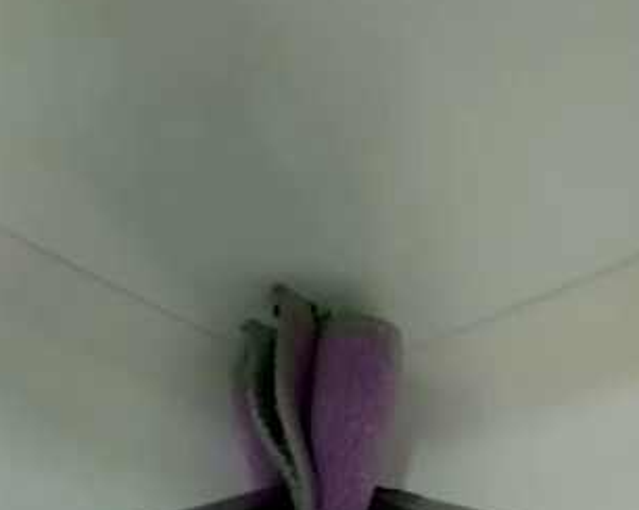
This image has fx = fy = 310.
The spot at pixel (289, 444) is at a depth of 8.0 cm.
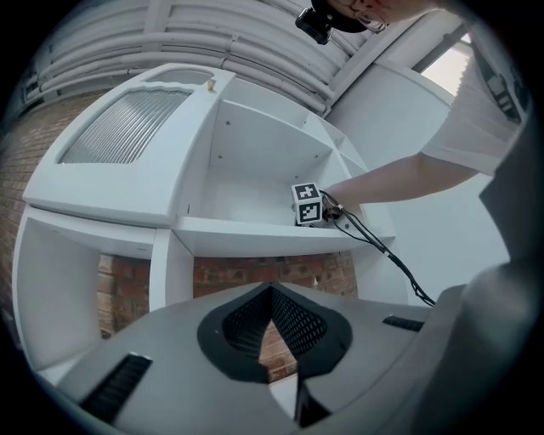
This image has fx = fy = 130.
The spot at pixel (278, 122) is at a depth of 31.1 cm.
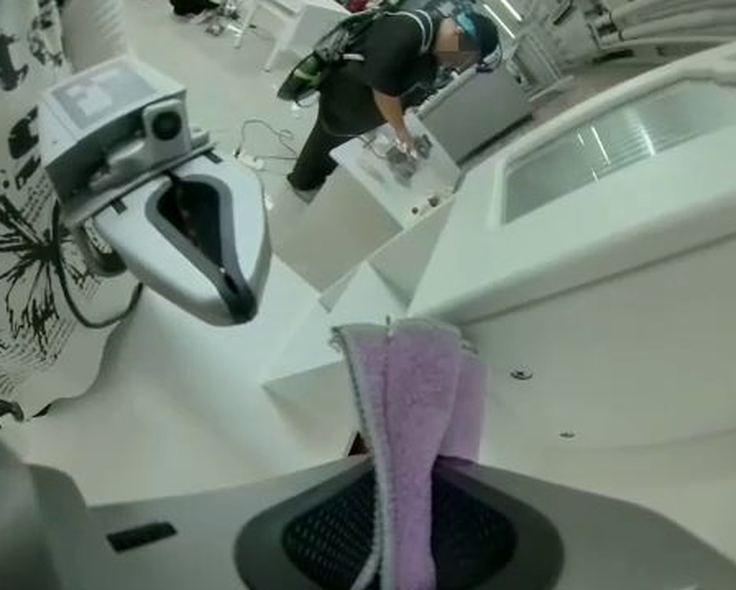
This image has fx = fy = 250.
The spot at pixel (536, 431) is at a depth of 18.7 cm.
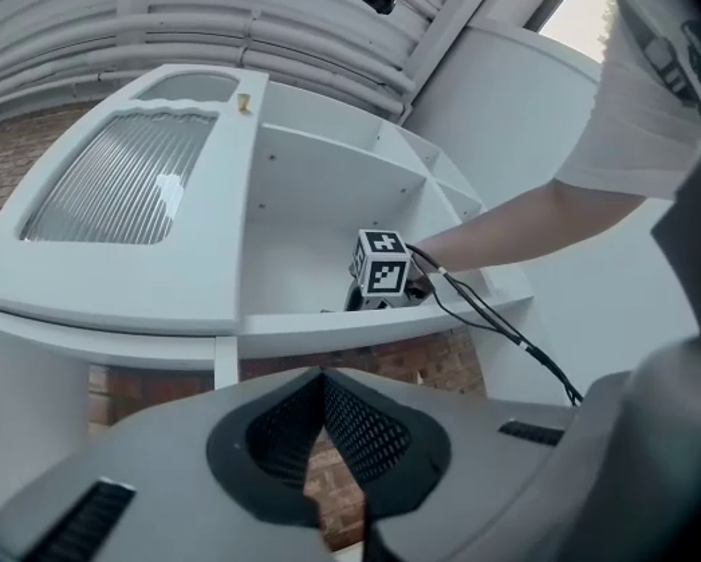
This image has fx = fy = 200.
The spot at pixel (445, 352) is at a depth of 68.2 cm.
